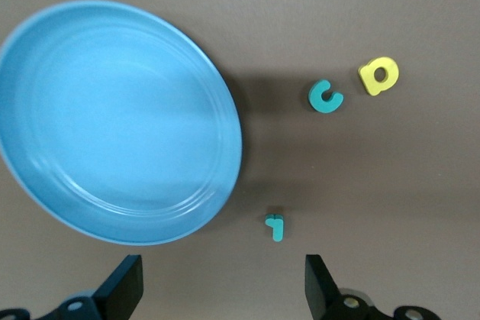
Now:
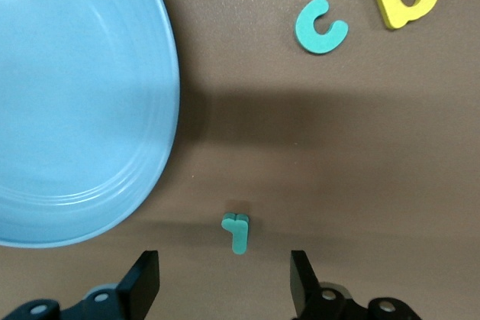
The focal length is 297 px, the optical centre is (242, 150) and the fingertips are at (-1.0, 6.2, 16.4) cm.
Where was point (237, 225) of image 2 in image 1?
[276, 222]
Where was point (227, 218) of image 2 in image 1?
[268, 218]
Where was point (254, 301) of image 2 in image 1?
[289, 274]
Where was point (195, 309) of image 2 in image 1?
[247, 281]
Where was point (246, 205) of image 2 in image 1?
[280, 208]
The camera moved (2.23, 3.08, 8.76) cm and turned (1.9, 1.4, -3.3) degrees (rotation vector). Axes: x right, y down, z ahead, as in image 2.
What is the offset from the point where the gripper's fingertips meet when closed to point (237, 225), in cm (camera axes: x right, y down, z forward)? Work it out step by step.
Same point in image 1: (276, 222)
Lens distortion: small
Without the rotation = (276, 222) rotated by (-1.9, -1.4, 3.3) degrees = (264, 234)
Shift in x = 264 − 237 = 27 px
Pixels from centre = 264 − 242 = 22 px
Depth = (focal length × move right − pixels from centre × move ahead) / shift = (297 × 2.23 − 22 × 8.76) / 27 = (662.31 − 192.72) / 27 = 469.59 / 27 = 17.4 cm
Right of the camera = (x − centre x) × depth / focal length = (237 − 242) × 17.4 / 297 = -0.3 cm
Down from the camera = (y − centre y) × depth / focal length = (225 − 150) × 17.4 / 297 = 4.4 cm
From the fingertips = (right, down, depth) − fingertips = (-0.3, 4.4, 17.4) − (-1.0, 6.2, 16.4) = (0.7, -1.8, 1.0) cm
Between the fingers? maybe
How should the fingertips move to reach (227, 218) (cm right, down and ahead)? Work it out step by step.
Same point in image 1: (268, 218)
Lens distortion: small
Without the rotation = (268, 218) rotated by (-1.9, -1.4, 3.3) degrees = (257, 230)
Shift in x = 257 − 227 = 30 px
Pixels from centre = 257 − 242 = 15 px
Depth = (focal length × move right − pixels from centre × move ahead) / shift = (297 × 2.23 − 15 × 8.76) / 30 = (662.31 − 131.4) / 30 = 530.91 / 30 = 17.7 cm
Right of the camera = (x − centre x) × depth / focal length = (227 − 242) × 17.7 / 297 = -0.9 cm
Down from the camera = (y − centre y) × depth / focal length = (218 − 150) × 17.7 / 297 = 4.1 cm
From the fingertips = (right, down, depth) − fingertips = (-0.9, 4.1, 17.7) − (-1.0, 6.2, 16.4) = (0.1, -2.1, 1.3) cm
Between the fingers? no
